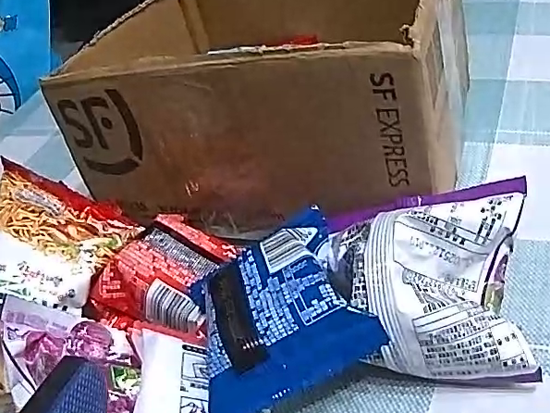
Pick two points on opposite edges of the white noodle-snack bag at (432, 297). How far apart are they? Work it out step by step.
Physical span ≈ 7.3 cm
Edges: (425, 197), (439, 380)
Span in the image = √((439 − 425)² + (380 − 197)²) = 184 px
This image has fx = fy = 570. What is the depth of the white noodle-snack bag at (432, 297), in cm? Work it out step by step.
Depth = focal length × physical span ÷ span in the image = 570 × 7.3 ÷ 184 = 22.6 cm
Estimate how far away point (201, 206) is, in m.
0.310
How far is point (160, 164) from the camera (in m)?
0.298
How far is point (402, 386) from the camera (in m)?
0.233
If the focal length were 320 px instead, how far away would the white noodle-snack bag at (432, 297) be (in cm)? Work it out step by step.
Depth = focal length × physical span ÷ span in the image = 320 × 7.3 ÷ 184 = 12.7 cm
